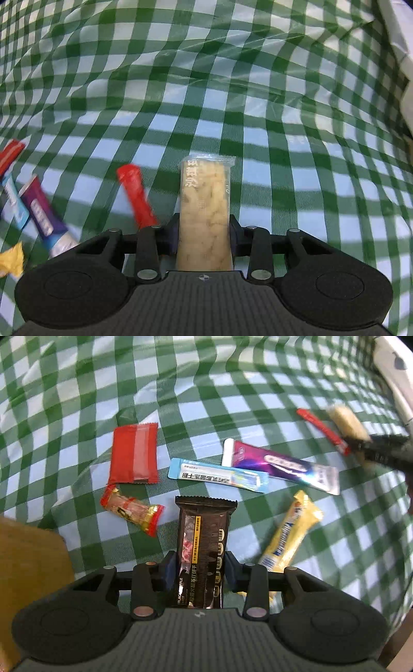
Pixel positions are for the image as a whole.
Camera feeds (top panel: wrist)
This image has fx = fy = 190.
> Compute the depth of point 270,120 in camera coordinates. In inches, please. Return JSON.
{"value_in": 10.0}
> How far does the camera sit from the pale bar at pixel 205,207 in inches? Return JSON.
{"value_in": 5.1}
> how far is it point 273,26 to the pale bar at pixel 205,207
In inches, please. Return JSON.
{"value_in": 11.0}
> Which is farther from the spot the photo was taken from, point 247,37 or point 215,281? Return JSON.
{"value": "point 247,37"}
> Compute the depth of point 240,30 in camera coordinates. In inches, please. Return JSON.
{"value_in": 8.7}
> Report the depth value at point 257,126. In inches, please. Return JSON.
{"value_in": 9.6}
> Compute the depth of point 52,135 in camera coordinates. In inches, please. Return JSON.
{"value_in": 8.4}
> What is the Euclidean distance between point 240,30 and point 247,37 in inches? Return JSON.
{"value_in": 0.6}
